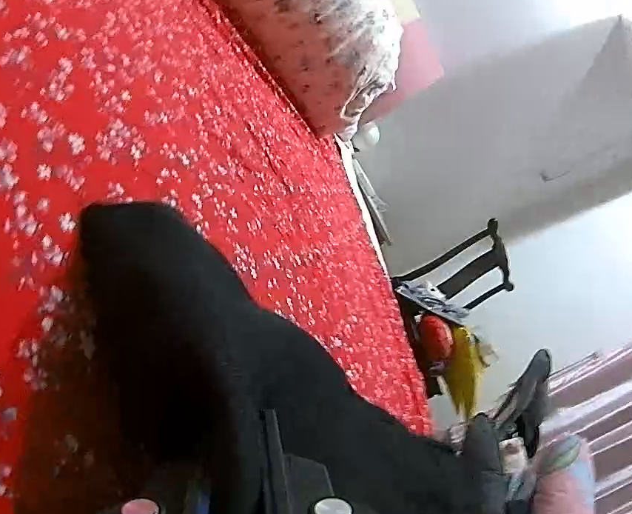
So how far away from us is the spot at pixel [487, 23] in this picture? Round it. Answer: roughly 179cm
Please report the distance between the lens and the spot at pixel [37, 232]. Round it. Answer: roughly 15cm
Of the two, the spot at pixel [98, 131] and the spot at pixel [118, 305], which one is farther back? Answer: the spot at pixel [98, 131]
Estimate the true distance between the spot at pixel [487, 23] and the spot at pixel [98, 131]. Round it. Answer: roughly 207cm
